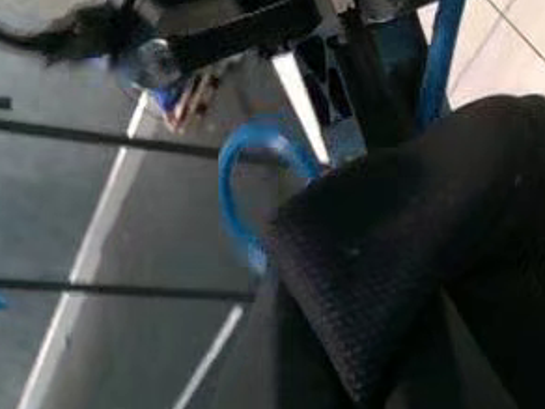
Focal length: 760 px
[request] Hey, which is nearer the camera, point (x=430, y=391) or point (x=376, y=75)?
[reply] point (x=430, y=391)
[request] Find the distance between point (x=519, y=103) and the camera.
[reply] 3.8 inches
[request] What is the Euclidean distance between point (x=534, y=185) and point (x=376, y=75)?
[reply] 3.2 inches
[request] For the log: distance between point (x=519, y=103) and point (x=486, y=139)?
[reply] 0.3 inches
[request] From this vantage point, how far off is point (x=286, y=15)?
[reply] 6.5 inches
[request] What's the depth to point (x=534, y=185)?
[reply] 3.7 inches
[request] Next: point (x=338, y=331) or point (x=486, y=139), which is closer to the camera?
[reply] point (x=338, y=331)
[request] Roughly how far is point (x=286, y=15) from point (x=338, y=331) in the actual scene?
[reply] 4.2 inches
